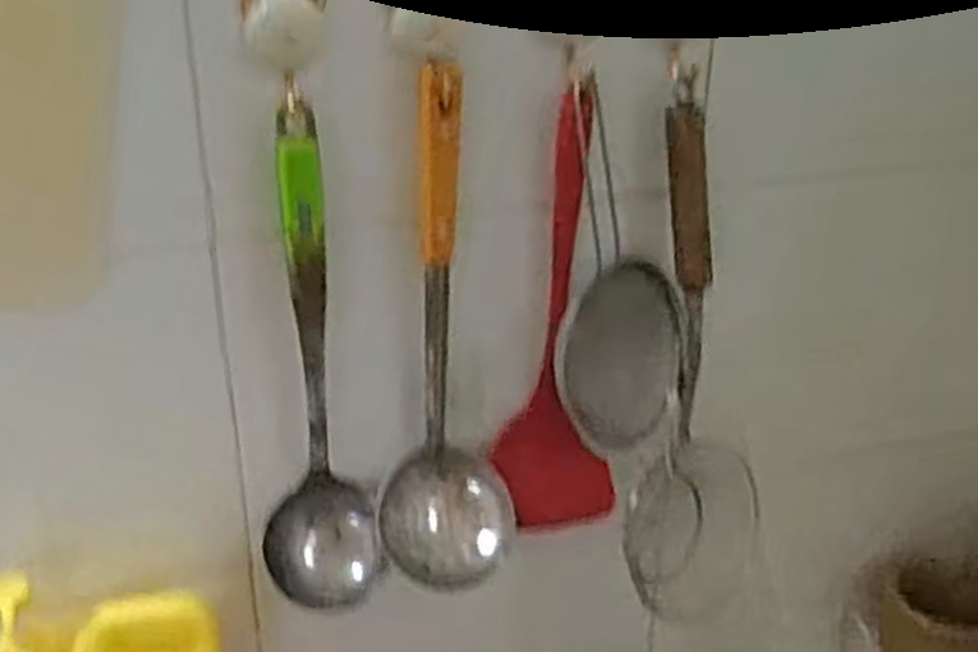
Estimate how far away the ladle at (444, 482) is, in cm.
64.3
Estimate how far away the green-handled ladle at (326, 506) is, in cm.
62.6
